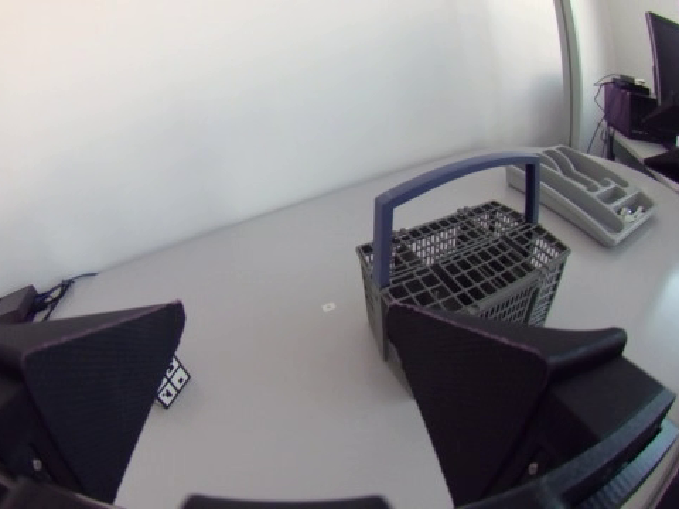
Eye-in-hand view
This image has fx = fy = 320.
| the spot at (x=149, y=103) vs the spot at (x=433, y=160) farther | spot at (x=433, y=160) |
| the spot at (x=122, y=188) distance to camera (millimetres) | 601 |
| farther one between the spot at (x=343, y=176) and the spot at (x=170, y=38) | spot at (x=343, y=176) |
